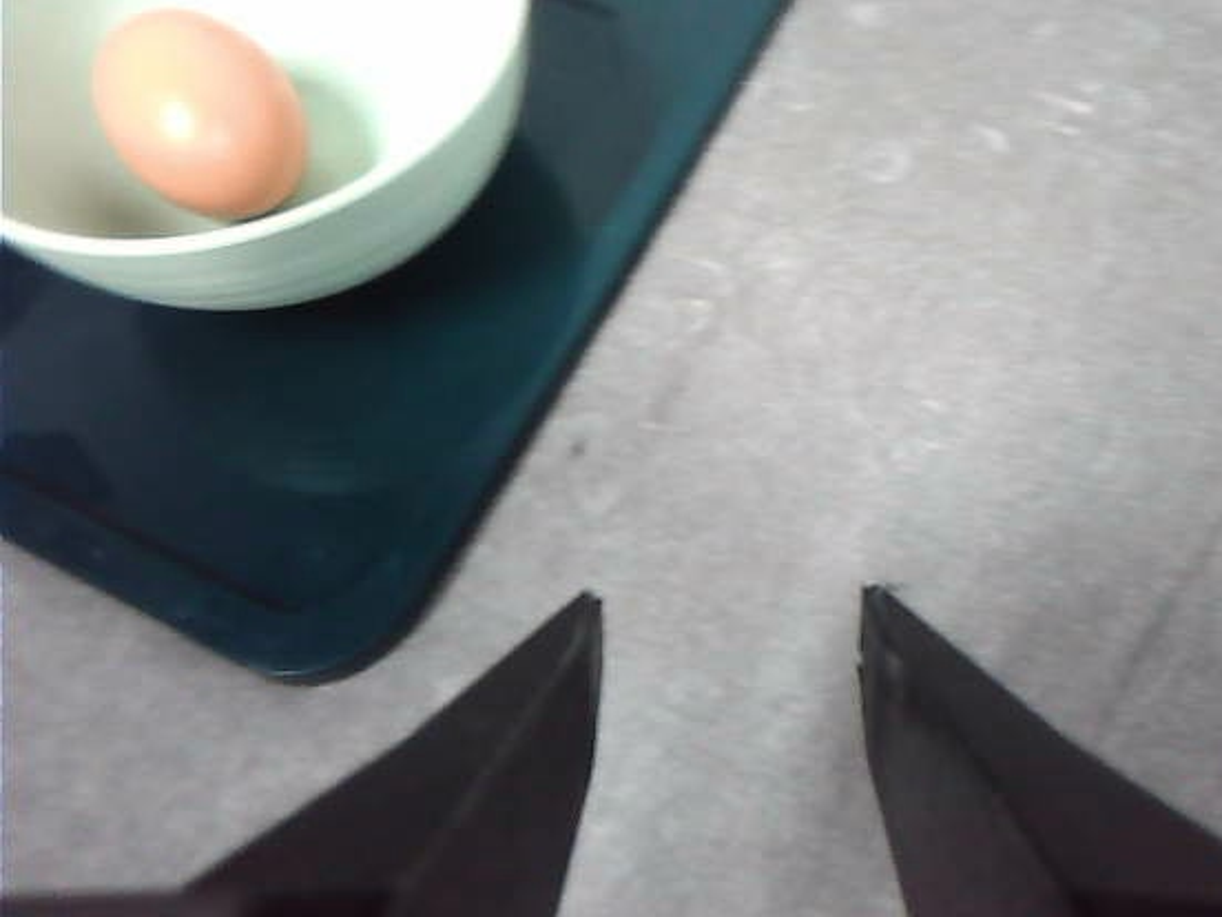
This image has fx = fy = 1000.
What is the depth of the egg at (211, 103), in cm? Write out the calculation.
True span ≈ 4.0 cm
Edges: (137, 177), (263, 52)
Span in the image = sqrt((263 - 137)^2 + (177 - 52)^2) = 177 px
Depth = focal length * true span / span in the image = 1000 * 4.0 / 177 = 22.6 cm
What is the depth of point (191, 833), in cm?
19.7
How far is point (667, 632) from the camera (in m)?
0.215
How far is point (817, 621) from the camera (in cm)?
21.7
